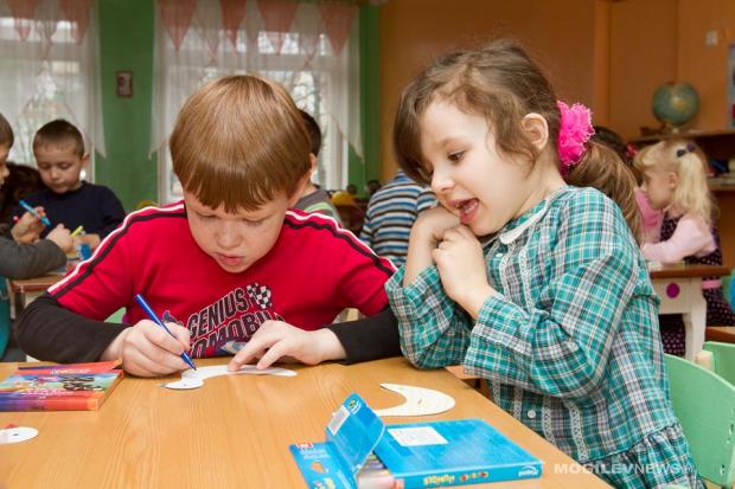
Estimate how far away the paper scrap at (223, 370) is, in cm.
103.4
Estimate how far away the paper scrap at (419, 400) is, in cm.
88.7
